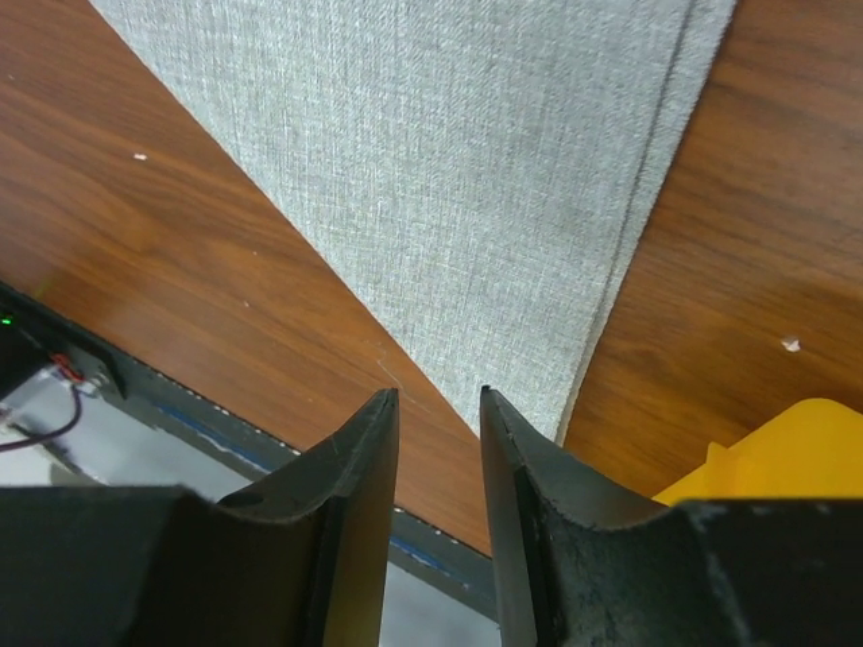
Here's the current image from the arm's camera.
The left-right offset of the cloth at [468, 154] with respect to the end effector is 1 cm to the right.
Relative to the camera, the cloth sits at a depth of 17 cm.
